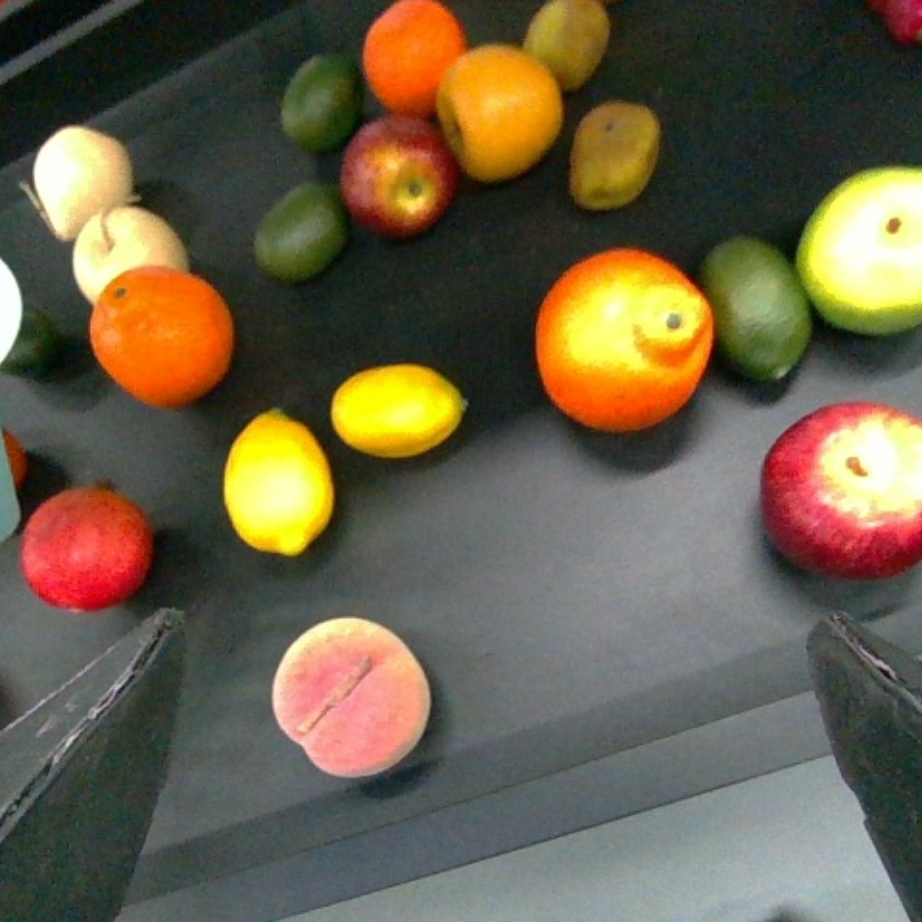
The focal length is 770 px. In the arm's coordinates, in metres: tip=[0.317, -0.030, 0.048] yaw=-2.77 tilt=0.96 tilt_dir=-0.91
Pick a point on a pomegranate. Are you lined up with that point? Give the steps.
Pomegranate: at (85, 550)
Going straight down, the gripper lands at: (680, 740)
Error right in the image ≈ -0.325 m
Error up in the image ≈ 0.106 m
Image right, in the arm's axes = (cos(yaw), sin(yaw)) = (cos(-2.77), sin(-2.77)) = (-0.932, -0.363)
Image up, in the arm's axes = (-sin(yaw), cos(yaw)) = (0.363, -0.932)
Move = error right · image right + error up · image up = -0.325 · (-0.932, -0.363) + 0.106 · (0.363, -0.932) = (0.341, 0.019) m
Goal = tip + move = (0.317, -0.030) + (0.341, 0.019) = (0.658, -0.011) m
Distance to move = √(0.341² + 0.019²) = 0.342 m
Lined up (within 0.02 m)? 0.342 ≥ 0.02, so no
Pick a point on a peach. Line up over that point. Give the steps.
Peach: at (352, 694)
Going straight down, the gripper lands at: (680, 740)
Error right in the image ≈ -0.148 m
Error up in the image ≈ 0.020 m
Image right, in the arm's axes = (cos(yaw), sin(yaw)) = (cos(-2.77), sin(-2.77)) = (-0.932, -0.363)
Image up, in the arm's axes = (-sin(yaw), cos(yaw)) = (0.363, -0.932)
Move = error right · image right + error up · image up = -0.148 · (-0.932, -0.363) + 0.020 · (0.363, -0.932) = (0.145, 0.035) m
Goal = tip + move = (0.317, -0.030) + (0.145, 0.035) = (0.462, 0.005) m
Distance to move = √(0.145² + 0.035²) = 0.149 m
Lined up already (within 0.02 m)? 0.149 ≥ 0.02, so no
